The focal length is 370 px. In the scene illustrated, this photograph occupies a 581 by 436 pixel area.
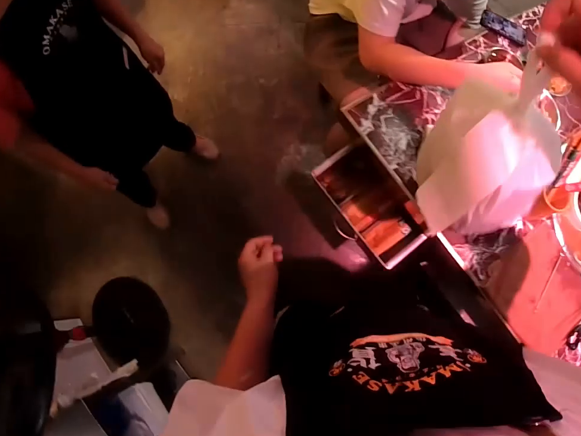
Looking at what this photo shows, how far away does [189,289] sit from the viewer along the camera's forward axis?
1581 mm

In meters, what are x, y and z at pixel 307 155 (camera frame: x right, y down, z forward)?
(0.074, -0.273, 1.592)

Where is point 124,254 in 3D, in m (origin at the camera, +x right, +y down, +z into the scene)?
(-0.777, 0.180, 1.571)

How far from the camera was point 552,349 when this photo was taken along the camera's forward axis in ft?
2.116

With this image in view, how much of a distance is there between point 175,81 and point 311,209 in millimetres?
949

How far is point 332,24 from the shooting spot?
0.964 meters

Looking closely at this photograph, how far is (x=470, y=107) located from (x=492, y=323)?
1.849 feet

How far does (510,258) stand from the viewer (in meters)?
0.692

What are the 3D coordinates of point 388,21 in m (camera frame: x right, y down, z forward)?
(0.203, -0.439, 0.712)

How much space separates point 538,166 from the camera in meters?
0.307

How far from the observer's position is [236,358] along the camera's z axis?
54.3 centimetres

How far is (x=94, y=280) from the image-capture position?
5.077ft

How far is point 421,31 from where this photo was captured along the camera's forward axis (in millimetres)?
1044

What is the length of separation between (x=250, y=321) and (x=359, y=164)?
46.6cm

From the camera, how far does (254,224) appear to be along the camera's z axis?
156.7cm
